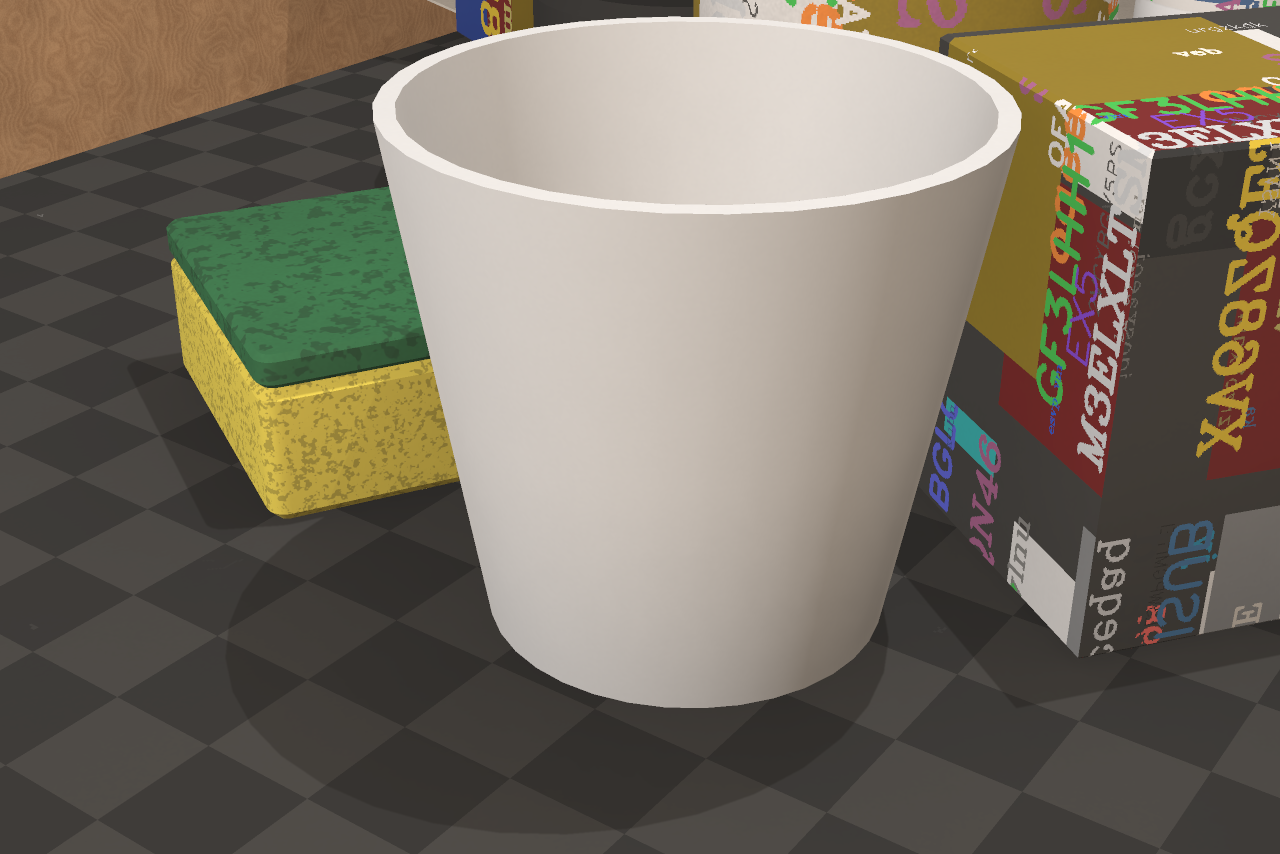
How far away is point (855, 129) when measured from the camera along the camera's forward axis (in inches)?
10.65

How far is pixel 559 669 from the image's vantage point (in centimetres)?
25.3

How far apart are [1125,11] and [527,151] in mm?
380

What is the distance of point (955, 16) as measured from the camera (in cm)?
32.7

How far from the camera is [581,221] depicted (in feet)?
0.669

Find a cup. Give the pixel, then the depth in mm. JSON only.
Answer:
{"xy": [688, 347], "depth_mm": 212}

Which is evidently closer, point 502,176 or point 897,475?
point 897,475

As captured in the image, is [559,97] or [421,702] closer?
[421,702]

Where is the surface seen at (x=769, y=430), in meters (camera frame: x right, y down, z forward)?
(0.016, 0.000, 0.220)

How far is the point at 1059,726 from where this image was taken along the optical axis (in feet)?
0.807

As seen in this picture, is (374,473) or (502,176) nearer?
(502,176)

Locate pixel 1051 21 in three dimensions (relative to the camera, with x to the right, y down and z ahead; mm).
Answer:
(78, -77, 334)

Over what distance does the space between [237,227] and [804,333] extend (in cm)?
15.2

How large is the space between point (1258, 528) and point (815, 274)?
0.092 meters

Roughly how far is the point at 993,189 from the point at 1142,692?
8.0cm

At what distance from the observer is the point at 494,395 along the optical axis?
0.229m

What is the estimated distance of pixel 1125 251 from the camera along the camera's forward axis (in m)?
0.231

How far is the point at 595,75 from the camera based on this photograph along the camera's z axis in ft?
0.902
